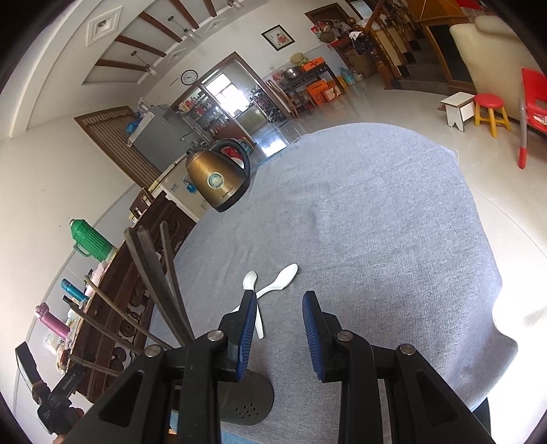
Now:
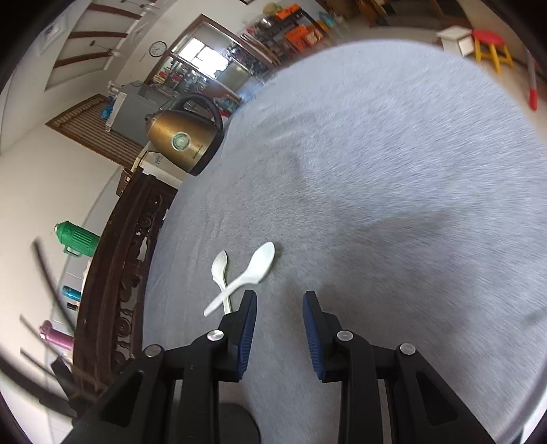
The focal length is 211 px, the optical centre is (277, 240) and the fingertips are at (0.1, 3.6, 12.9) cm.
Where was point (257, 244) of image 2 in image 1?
[282, 267]
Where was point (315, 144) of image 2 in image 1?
[327, 207]
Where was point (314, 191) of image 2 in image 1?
[324, 237]
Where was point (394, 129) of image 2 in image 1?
[377, 203]
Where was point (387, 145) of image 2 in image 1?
[371, 213]
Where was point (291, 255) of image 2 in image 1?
[306, 273]
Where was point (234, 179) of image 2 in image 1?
[263, 222]
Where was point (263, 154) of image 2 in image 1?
[288, 207]
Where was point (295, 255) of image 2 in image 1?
[309, 273]
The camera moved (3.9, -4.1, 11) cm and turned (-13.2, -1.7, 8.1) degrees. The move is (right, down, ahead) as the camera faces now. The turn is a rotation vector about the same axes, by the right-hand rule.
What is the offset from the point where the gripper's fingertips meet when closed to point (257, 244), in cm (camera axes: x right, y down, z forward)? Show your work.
In image 1: (282, 267)
Lens distortion: small
Corrected for the turn = (282, 267) rotated by (13.2, 1.7, -8.1) degrees = (289, 217)
Shift in x = 289 - 257 = 32 px
Pixels from centre = 289 - 277 = 12 px
Depth = (focal length × move right - pixels from centre × move ahead) / shift = (211 × 3.9 - 12 × 11) / 32 = (822.9 - 132) / 32 = 690.9 / 32 = 21.6 cm
Right of the camera = (x - centre x) × depth / focal length = (257 - 277) × 21.6 / 211 = -2.0 cm
Down from the camera = (y - centre y) × depth / focal length = (244 - 240) × 21.6 / 211 = 0.4 cm
From the fingertips = (right, down, depth) - fingertips = (-2.0, 0.4, 21.6) - (0.1, 3.6, 12.9) = (-2.1, -3.2, 8.7) cm
Between the fingers? no
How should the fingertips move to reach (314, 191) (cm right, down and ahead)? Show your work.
In image 1: (324, 237)
Lens distortion: small
Corrected for the turn = (324, 237) rotated by (13.2, 1.7, -8.1) degrees = (328, 180)
Shift in x = 328 - 314 = 14 px
Pixels from centre = 328 - 277 = 51 px
Depth = (focal length × move right - pixels from centre × move ahead) / shift = (211 × 3.9 - 51 × 11) / 14 = (822.9 - 561) / 14 = 261.9 / 14 = 18.7 cm
Right of the camera ≈ 3.4 cm
Down from the camera ≈ -4.5 cm
From the fingertips = (right, down, depth) - fingertips = (3.4, -4.5, 18.7) - (0.1, 3.6, 12.9) = (3.3, -8.1, 5.8) cm
Between the fingers? no
